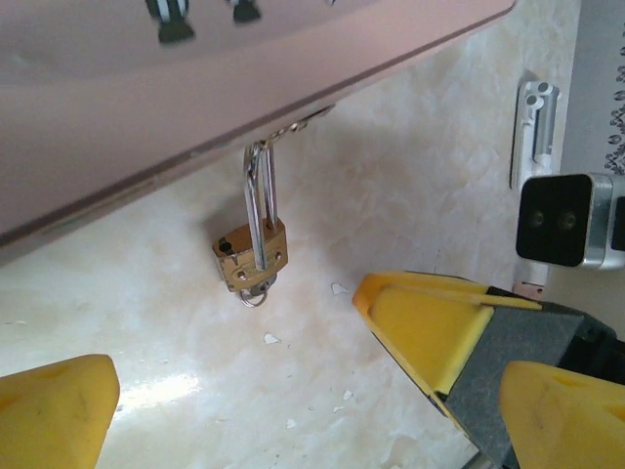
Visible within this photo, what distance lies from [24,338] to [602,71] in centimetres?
70.9

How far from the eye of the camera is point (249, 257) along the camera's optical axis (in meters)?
0.155

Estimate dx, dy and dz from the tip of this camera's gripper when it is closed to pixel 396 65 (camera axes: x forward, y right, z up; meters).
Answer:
(0.005, 0.023, 0.078)

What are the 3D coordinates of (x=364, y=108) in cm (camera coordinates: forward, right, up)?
(22.3, 3.4, 7.5)

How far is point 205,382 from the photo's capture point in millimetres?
170

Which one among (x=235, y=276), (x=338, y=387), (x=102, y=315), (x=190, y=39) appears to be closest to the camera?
(x=190, y=39)

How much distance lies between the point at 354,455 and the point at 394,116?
8.83 inches

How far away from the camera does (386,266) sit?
0.839 feet

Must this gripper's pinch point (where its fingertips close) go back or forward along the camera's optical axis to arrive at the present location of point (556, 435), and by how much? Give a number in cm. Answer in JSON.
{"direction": "back", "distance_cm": 1.8}

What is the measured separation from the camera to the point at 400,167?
25.5 centimetres

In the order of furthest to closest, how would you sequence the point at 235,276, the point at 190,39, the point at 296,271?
the point at 296,271 > the point at 235,276 > the point at 190,39

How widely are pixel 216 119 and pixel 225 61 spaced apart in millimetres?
10

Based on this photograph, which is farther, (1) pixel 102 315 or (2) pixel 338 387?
(2) pixel 338 387

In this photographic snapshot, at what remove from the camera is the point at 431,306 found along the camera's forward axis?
136 mm

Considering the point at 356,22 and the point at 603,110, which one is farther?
the point at 603,110

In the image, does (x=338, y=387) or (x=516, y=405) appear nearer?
(x=516, y=405)

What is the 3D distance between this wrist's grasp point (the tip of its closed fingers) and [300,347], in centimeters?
11.8

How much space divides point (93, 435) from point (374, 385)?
0.686ft

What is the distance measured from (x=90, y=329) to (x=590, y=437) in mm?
143

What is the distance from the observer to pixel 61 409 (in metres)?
0.074

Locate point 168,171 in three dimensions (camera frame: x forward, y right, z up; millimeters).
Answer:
(61, -22, 10)

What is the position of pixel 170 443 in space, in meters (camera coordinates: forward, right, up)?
(0.161, -0.057, -0.087)

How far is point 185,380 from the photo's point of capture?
6.41 inches

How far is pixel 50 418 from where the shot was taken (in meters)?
0.071

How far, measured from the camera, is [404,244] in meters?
0.268

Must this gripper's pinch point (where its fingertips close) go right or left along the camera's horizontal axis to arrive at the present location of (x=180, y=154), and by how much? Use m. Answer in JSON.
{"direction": "left", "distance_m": 0.021}

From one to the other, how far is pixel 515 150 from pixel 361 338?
0.269 m
